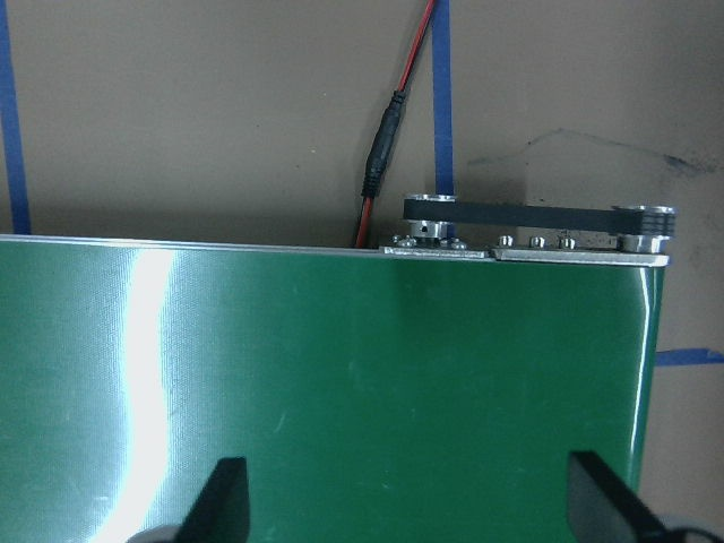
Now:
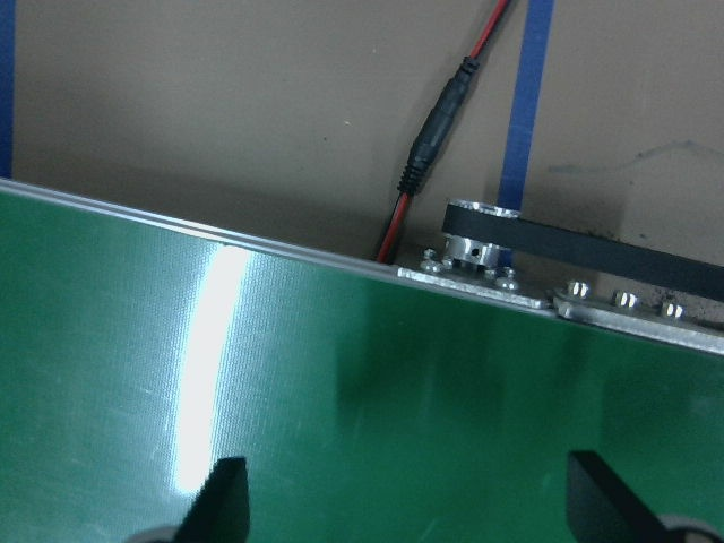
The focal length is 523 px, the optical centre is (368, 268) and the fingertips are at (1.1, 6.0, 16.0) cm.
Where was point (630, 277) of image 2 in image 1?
[538, 227]
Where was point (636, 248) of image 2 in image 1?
[538, 208]
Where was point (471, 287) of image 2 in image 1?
[436, 252]
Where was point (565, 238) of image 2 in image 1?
[489, 209]
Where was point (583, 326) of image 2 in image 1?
[514, 263]
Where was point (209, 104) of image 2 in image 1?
[199, 152]
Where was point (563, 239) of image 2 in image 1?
[488, 210]
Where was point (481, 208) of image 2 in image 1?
[429, 198]
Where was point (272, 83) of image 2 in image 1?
[248, 129]
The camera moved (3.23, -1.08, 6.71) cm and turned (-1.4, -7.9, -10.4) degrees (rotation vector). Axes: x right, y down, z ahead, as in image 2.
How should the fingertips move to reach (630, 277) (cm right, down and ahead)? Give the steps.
Match in image 1: (538, 227)
Lens distortion: small
Corrected for the turn = (538, 227) rotated by (1.4, 7.9, 10.4) degrees = (628, 251)
Parallax in y = 251 − 277 = -26 px
Pixels from centre = 251 − 268 = -17 px
Depth = (focal length × move down − pixels from centre × move ahead) ÷ parallax = (523 × (-1.08) − (-17) × 6.71) ÷ (-26) = (-564.84 − (-114.07)) ÷ (-26) = -450.77 ÷ (-26) = 17.3 cm
Right of the camera = (x − centre x) × depth ÷ focal length = (630 − 368) × 17.3 ÷ 523 = 8.7 cm
Down from the camera = (y − centre y) × depth ÷ focal length = (277 − 268) × 17.3 ÷ 523 = 0.3 cm
From the fingertips = (right, down, depth) − fingertips = (8.7, 0.3, 17.3) − (1.1, 6.0, 16.0) = (7.6, -5.7, 1.3) cm
Would the fingertips close on that exact spot? no
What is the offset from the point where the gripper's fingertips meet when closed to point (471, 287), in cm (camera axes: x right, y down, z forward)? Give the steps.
Match in image 1: (436, 252)
Lens distortion: small
Corrected for the turn = (436, 252) rotated by (1.4, 7.9, 10.4) degrees = (514, 258)
Parallax in x = 514 − 471 = 43 px
Pixels from centre = 514 − 368 = 146 px
Depth = (focal length × move right − pixels from centre × move ahead) ÷ parallax = (523 × 3.23 − 146 × 6.71) ÷ 43 = (1689.29 − 979.66) ÷ 43 = 709.63 ÷ 43 = 16.5 cm
Right of the camera = (x − centre x) × depth ÷ focal length = (471 − 368) × 16.5 ÷ 523 = 3.2 cm
Down from the camera = (y − centre y) × depth ÷ focal length = (287 − 268) × 16.5 ÷ 523 = 0.6 cm
From the fingertips = (right, down, depth) − fingertips = (3.2, 0.6, 16.5) − (1.1, 6.0, 16.0) = (2.1, -5.4, 0.5) cm
Would the fingertips close on that exact spot? no
